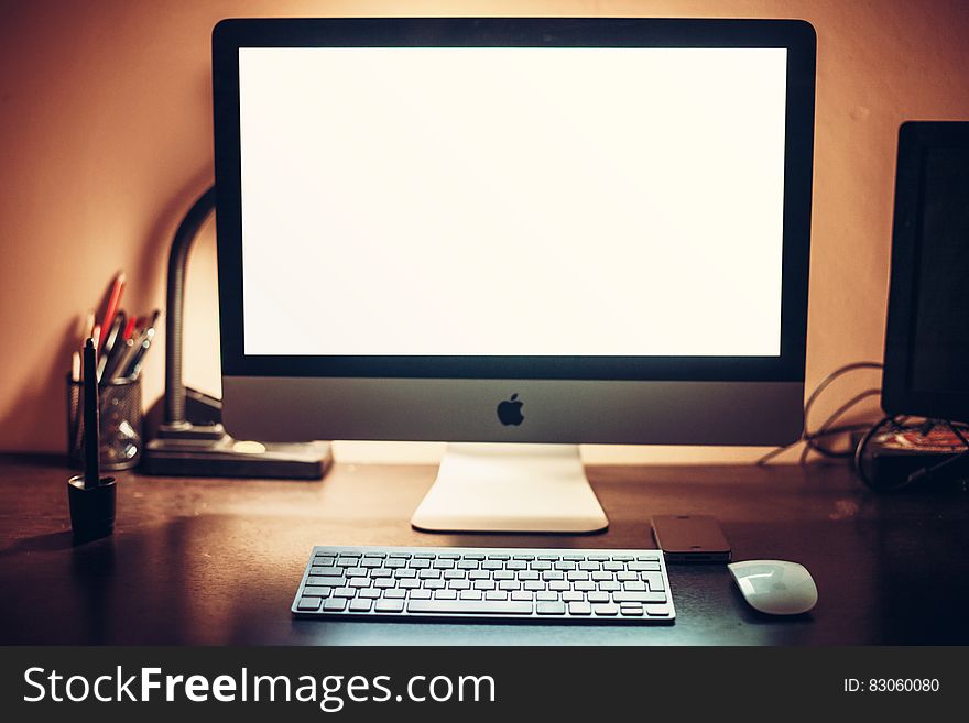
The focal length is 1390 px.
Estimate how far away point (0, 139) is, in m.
1.415
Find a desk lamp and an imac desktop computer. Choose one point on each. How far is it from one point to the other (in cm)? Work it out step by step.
Desk lamp: pixel (206, 411), depth ≈ 138.6 cm
Imac desktop computer: pixel (512, 242), depth ≈ 119.6 cm
Gap across the image ≈ 33.7 cm
Depth gap = 138.6 − 119.6 = 19.0 cm
Distance = √(gap across the image² + depth gap²) = √(33.7² + 19.0²) = 38.7 cm
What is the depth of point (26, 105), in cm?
141.0
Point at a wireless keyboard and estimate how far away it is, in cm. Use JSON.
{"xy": [487, 583], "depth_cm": 103.6}
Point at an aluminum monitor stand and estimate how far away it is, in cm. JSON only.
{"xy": [510, 492], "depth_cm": 123.5}
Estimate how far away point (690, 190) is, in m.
1.189
